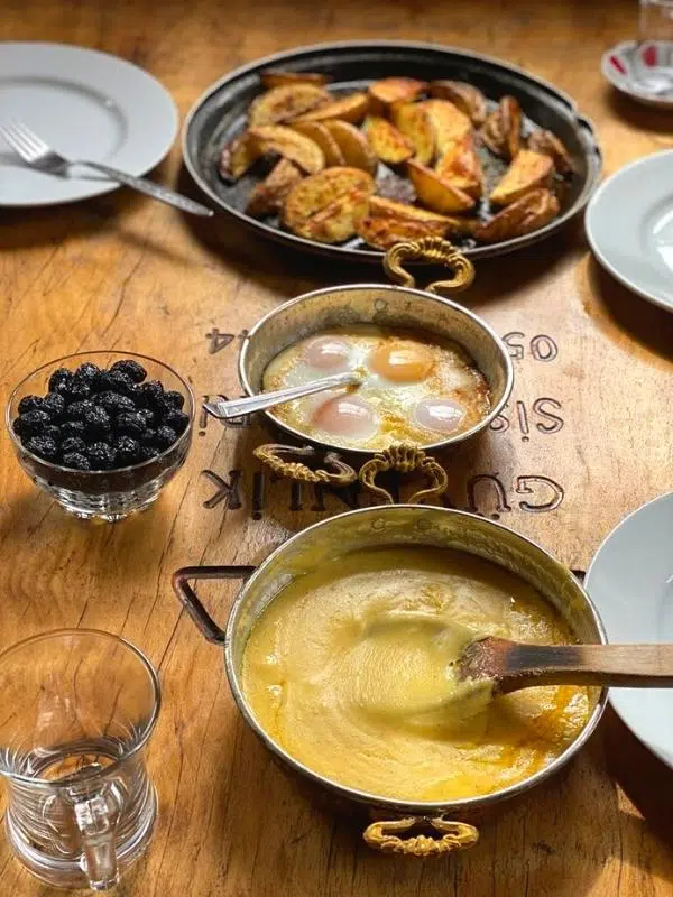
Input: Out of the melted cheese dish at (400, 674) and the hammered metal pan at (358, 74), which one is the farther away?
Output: The farther one is the hammered metal pan.
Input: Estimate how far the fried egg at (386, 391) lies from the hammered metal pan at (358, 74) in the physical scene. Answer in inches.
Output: About 18.3in, straight-line.
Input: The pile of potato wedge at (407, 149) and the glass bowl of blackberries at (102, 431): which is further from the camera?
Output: the pile of potato wedge
